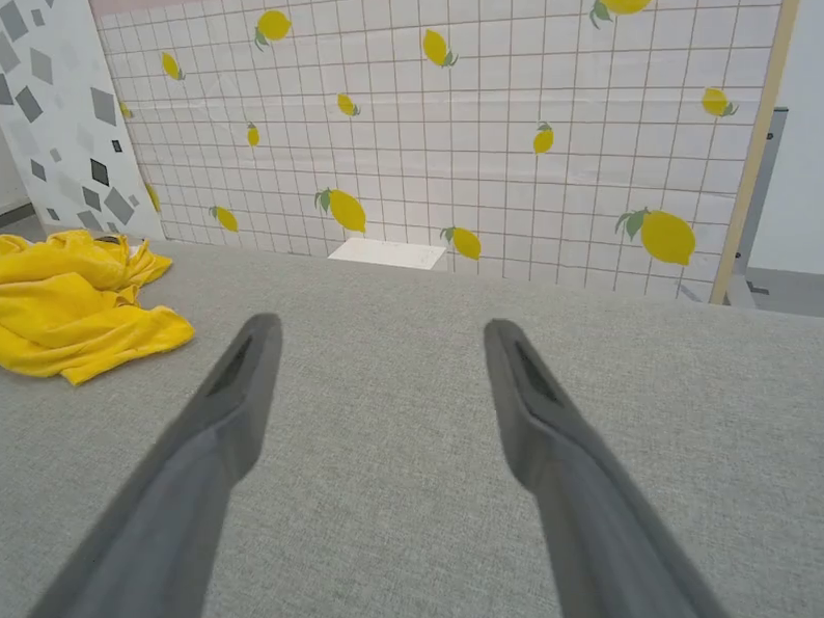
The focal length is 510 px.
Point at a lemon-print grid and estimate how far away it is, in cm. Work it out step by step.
Pixel: (439, 167)
Edge pixels: (144, 171), (754, 115)
Span in pixels = √((754 − 144)² + (171 − 115)²) = 613 px
Actual span ≈ 120.3 cm
Depth = focal length × actual span ÷ span in pixels = 510 × 120.3 ÷ 613 = 100.1 cm
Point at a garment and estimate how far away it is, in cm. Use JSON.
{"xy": [65, 323], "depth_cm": 36.8}
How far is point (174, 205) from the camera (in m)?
1.27
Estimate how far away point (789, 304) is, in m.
0.91
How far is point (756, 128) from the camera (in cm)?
69.3
